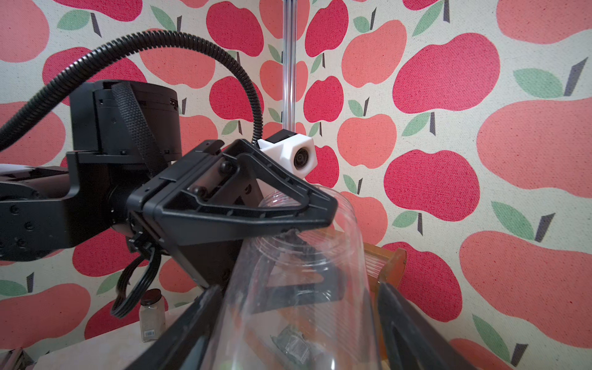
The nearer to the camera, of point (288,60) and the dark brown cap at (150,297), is the dark brown cap at (150,297).
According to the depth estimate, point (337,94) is 646mm from the camera.
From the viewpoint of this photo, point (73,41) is 477mm away.
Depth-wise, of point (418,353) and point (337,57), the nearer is point (418,353).
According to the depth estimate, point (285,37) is 784mm from the camera.
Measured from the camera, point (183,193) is 99mm away.
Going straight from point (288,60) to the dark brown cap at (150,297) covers 820mm.
